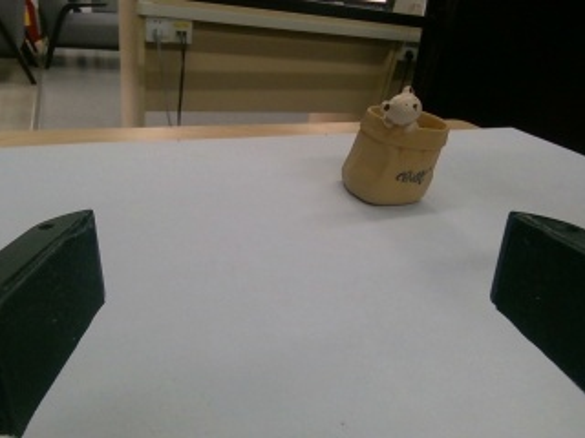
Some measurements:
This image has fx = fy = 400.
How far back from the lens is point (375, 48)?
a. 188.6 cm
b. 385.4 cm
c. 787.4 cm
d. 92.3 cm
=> a.
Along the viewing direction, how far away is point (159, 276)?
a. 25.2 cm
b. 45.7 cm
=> a.
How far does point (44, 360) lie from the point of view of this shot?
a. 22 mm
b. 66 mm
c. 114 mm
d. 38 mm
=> b.
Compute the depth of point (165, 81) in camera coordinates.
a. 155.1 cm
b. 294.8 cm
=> a.
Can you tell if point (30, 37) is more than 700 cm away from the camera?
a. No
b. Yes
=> a.
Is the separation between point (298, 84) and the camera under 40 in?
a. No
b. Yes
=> a.
